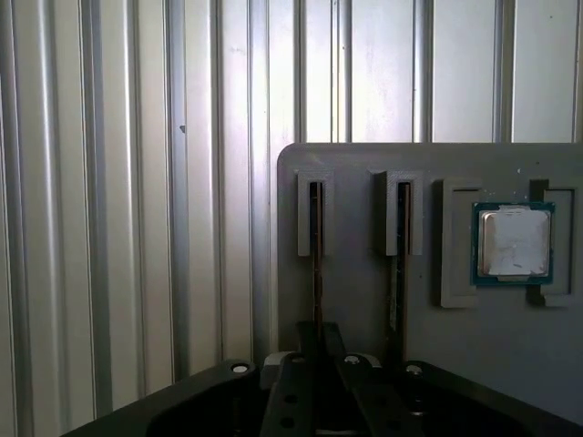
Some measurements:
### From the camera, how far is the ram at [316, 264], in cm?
16.2 centimetres

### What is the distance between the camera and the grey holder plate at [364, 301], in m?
0.169 metres

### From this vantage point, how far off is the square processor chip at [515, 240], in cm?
15.7 centimetres

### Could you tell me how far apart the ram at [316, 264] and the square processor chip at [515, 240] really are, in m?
0.088 metres

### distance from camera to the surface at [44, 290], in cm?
17.5 centimetres

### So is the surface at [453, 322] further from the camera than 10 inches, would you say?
no

